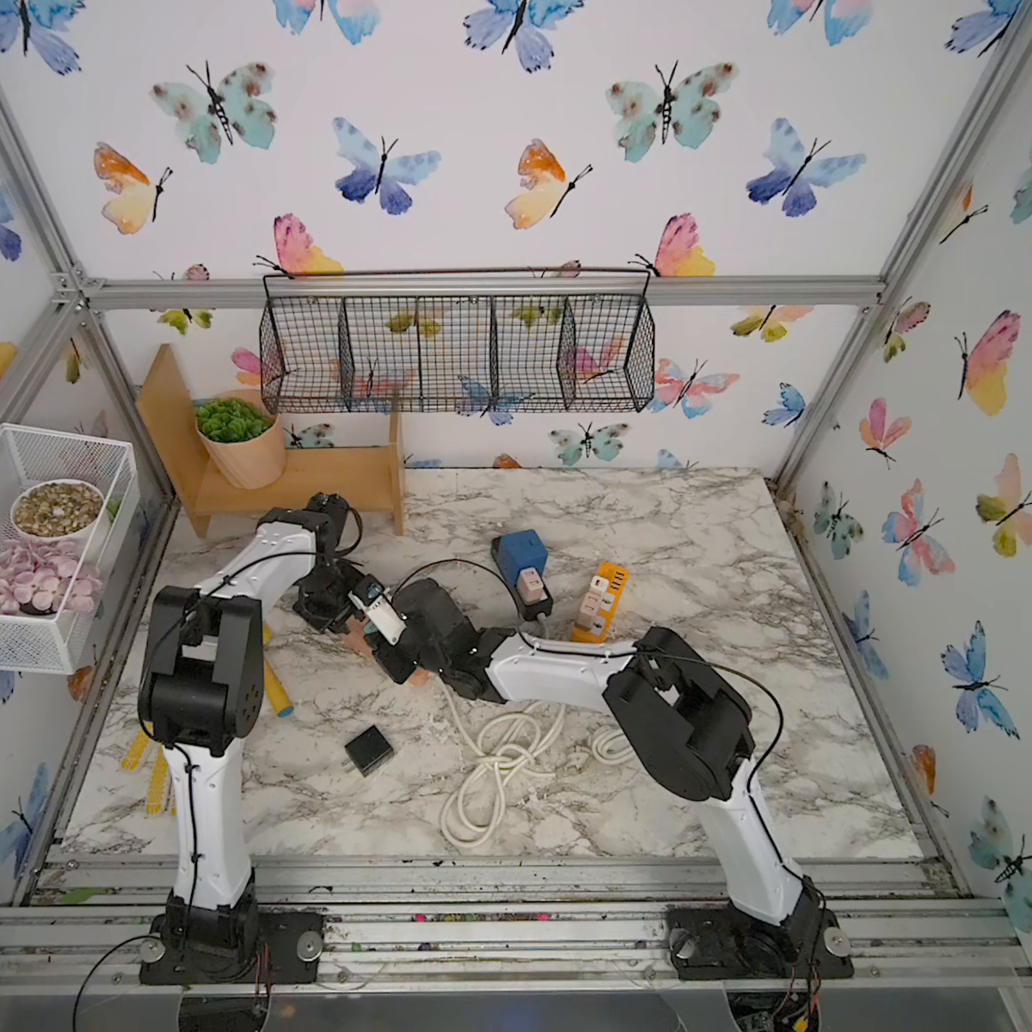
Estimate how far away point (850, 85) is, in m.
0.77
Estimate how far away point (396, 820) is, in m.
0.85
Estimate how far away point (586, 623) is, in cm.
98.0
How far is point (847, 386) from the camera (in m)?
1.06
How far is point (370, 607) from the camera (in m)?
0.84
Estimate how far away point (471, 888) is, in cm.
82.2
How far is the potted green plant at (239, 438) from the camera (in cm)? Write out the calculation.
Real size ≈ 16.6 cm
Opposite edges: (239, 389), (239, 488)
Apparent size = 488 - 389 = 99 px
Focal length ≈ 650 px
Distance from the camera = focal length * real size / apparent size = 650 * 16.6 / 99 = 109.0 cm
